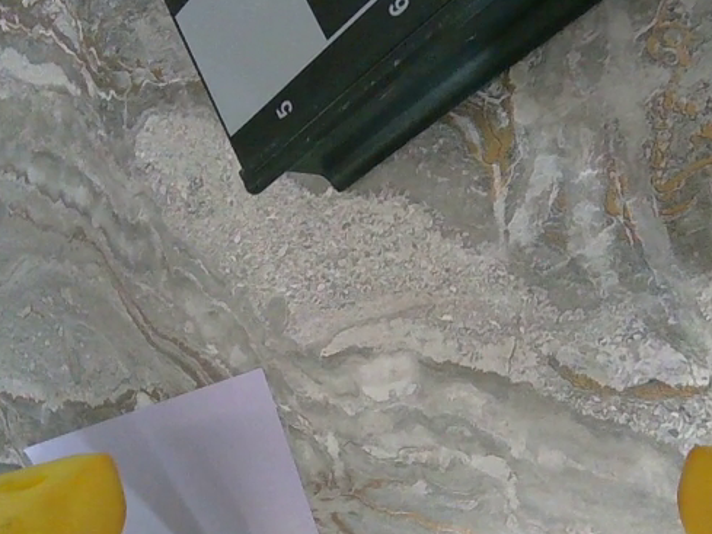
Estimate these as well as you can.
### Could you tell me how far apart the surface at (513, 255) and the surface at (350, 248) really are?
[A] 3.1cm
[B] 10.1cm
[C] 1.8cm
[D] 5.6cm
[D]

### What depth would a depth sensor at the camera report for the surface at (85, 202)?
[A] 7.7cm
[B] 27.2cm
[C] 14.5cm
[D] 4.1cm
[B]

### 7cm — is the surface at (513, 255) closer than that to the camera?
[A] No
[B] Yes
[A]

